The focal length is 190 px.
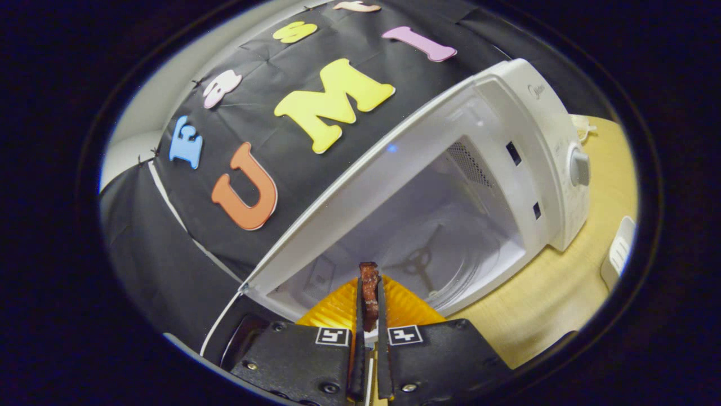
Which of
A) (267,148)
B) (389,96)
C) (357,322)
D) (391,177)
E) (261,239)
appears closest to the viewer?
(357,322)

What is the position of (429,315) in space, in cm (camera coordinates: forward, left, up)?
(8.0, -3.7, -6.9)

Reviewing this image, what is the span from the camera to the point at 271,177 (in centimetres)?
57.1

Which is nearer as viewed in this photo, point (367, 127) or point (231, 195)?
point (367, 127)

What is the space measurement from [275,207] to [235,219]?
228 mm

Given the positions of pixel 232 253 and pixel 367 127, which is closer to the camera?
pixel 367 127

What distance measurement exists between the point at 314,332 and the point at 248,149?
70.7cm

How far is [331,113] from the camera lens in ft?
1.676

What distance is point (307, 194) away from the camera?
0.587 meters

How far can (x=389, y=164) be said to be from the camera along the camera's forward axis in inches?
4.14

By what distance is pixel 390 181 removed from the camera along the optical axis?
11.0 cm

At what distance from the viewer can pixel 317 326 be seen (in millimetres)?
73

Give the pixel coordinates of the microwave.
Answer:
(524,146)

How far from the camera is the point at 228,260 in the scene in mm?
664

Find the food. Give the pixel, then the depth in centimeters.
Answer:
(369,293), 11.6 centimeters

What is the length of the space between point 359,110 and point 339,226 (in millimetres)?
531

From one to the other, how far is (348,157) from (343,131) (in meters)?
0.103

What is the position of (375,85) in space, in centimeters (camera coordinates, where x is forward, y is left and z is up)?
(46.4, -4.0, 45.6)

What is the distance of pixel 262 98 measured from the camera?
1.598 ft
